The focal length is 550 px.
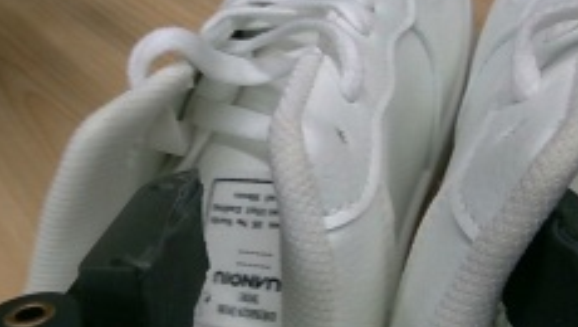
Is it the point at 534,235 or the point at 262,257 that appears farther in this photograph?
the point at 262,257

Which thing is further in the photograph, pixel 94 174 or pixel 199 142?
pixel 199 142

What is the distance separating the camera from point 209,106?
0.479 feet

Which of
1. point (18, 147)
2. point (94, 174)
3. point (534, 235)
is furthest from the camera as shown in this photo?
point (18, 147)

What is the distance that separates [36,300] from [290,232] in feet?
0.13

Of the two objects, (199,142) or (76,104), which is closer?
(199,142)

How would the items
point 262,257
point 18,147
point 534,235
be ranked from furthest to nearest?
1. point 18,147
2. point 262,257
3. point 534,235

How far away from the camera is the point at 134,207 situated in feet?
0.28

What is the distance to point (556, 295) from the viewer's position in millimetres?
75

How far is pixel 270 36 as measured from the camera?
14.9cm

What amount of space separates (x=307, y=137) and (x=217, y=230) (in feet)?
0.18

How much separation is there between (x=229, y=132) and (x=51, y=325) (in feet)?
0.29

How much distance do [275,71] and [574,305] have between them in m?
0.10

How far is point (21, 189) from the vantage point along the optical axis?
25.0 centimetres

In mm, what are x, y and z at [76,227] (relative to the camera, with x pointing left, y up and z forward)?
(37, -11, 96)

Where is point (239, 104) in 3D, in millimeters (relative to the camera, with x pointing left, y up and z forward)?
(13, 16, 149)

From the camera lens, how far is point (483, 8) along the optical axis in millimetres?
241

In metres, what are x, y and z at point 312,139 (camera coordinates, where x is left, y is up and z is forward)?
(-0.004, 0.004, 0.100)

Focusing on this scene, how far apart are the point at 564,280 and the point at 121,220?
6.4 cm

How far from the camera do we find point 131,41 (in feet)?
0.94

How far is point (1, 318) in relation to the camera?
0.219 feet

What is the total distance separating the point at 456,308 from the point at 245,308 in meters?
0.07

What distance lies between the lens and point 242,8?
14.8 centimetres
